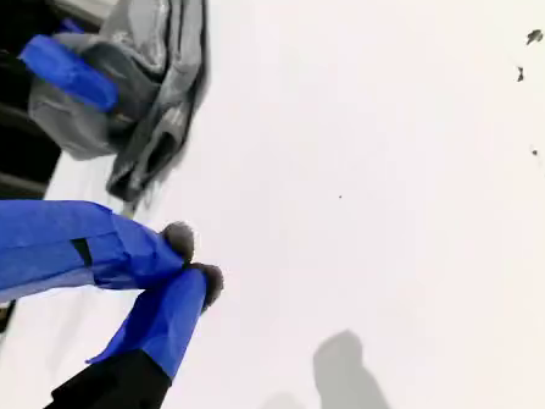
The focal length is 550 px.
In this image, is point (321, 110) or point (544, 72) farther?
point (321, 110)

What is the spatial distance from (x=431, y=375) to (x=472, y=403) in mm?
11

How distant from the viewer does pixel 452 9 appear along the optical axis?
5.23 inches

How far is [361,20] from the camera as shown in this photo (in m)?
0.166

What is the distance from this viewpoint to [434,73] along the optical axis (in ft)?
0.436

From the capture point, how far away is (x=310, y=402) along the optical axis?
14.1 centimetres

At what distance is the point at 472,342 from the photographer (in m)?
0.106

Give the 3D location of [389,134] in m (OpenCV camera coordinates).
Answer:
(0.029, -0.017, 0.141)

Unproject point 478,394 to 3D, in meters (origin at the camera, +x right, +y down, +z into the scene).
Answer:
(0.038, 0.035, 0.102)

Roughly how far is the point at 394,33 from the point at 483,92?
0.132 ft

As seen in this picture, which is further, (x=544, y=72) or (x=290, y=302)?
(x=290, y=302)

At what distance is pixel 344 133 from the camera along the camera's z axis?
0.158m

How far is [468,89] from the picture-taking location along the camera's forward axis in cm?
12.2

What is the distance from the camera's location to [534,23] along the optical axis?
11.2 centimetres

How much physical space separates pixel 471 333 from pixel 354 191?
0.171 ft

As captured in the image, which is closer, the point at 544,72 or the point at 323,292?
the point at 544,72

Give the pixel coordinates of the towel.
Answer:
[149, 43]
